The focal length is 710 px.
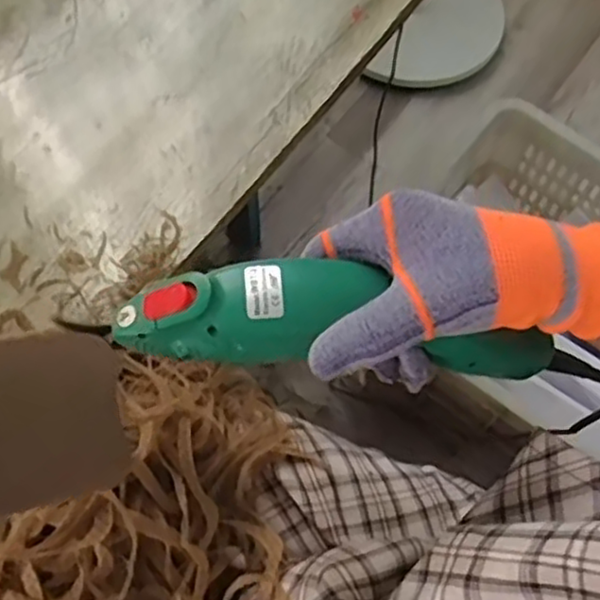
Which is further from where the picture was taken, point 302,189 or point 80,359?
point 302,189

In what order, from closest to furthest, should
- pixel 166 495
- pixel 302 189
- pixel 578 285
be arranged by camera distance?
pixel 578 285 → pixel 166 495 → pixel 302 189

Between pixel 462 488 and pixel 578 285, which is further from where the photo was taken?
pixel 462 488

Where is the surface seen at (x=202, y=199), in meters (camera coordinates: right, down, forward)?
(-0.074, -0.077, 0.552)

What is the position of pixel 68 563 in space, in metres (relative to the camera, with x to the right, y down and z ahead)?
(-0.133, 0.152, 0.409)

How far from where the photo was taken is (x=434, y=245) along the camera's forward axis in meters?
0.30

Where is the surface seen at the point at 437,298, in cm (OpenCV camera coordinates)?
(5.7, -0.1, 29.2)

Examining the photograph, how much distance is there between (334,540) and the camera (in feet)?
1.50

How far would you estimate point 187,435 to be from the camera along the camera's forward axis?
0.44 m

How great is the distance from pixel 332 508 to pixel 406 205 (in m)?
0.24

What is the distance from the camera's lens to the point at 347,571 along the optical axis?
409 mm

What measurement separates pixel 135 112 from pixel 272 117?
111 mm

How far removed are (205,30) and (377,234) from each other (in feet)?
1.29

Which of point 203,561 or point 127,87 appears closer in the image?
point 203,561

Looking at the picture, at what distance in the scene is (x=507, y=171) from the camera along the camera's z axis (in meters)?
1.00

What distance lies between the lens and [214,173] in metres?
0.56

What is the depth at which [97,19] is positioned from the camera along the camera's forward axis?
636 millimetres

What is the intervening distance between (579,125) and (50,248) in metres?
1.05

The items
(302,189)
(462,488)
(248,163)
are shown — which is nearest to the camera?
(462,488)

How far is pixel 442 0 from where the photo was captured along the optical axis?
1258mm

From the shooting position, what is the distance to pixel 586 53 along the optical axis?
136.8 cm

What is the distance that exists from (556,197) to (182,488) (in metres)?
0.74

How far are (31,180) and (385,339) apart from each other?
0.37 metres
